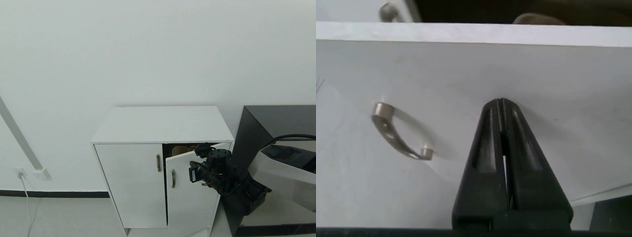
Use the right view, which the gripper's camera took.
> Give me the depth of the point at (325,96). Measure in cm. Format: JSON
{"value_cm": 114.4}
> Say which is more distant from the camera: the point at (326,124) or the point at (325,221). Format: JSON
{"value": "point at (326,124)"}
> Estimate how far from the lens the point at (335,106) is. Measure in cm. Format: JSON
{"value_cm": 110.7}
